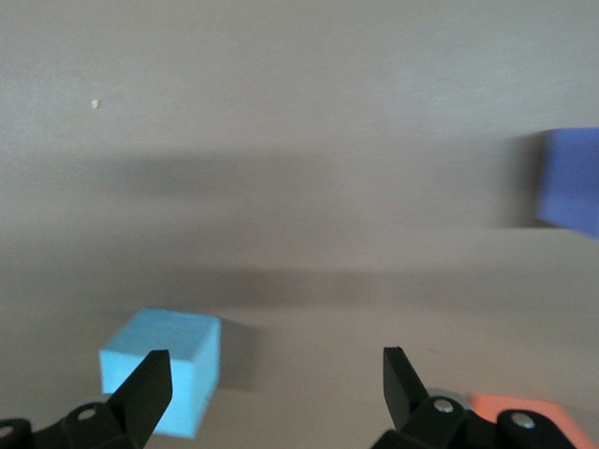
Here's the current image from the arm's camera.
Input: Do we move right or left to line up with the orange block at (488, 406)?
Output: The orange block at (488, 406)? right.
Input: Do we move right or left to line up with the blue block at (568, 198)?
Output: The blue block at (568, 198)? right.
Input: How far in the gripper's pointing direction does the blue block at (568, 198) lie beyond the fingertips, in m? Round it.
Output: Approximately 0.05 meters.
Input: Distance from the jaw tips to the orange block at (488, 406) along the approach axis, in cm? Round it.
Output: Approximately 10 centimeters.
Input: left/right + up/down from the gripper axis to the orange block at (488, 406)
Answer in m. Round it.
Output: Shift 0.16 meters to the right and 0.09 meters down.
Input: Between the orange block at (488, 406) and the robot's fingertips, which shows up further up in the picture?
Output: The robot's fingertips are further up in the picture.
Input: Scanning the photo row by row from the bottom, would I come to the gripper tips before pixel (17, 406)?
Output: No.
